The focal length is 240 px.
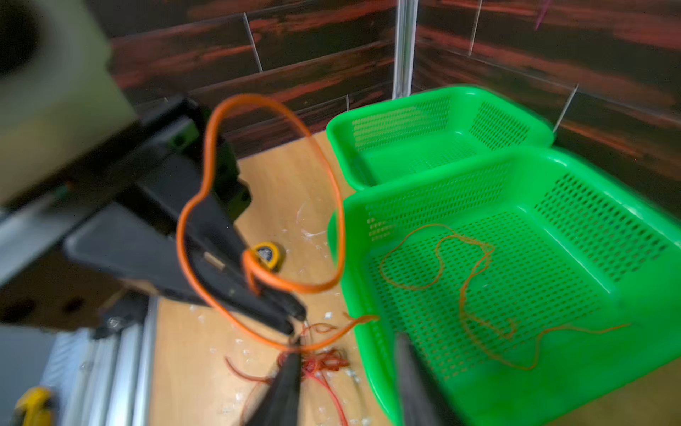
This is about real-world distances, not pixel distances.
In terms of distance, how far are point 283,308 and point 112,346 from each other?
0.413 m

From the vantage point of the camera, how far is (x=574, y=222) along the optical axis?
1.115 ft

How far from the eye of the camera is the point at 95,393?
0.304 metres

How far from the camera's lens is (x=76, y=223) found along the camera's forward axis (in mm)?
81

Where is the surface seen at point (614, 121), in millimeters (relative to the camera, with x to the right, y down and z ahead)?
(418, -129, 368)

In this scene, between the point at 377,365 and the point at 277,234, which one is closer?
the point at 377,365

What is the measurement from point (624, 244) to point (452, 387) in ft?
0.881

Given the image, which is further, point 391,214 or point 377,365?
point 391,214

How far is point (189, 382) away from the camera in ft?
0.996

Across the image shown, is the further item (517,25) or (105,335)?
(517,25)

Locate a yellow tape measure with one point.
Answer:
(267,255)

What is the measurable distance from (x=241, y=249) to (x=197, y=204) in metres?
0.024

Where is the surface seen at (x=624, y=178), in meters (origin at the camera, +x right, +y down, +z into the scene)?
(0.448, -0.049, 0.380)

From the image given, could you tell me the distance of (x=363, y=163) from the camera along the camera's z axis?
56.2 centimetres

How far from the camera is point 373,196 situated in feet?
1.109

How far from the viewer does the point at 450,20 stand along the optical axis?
1.856 ft

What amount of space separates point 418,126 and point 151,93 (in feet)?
2.042

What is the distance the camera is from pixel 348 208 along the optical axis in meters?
0.330
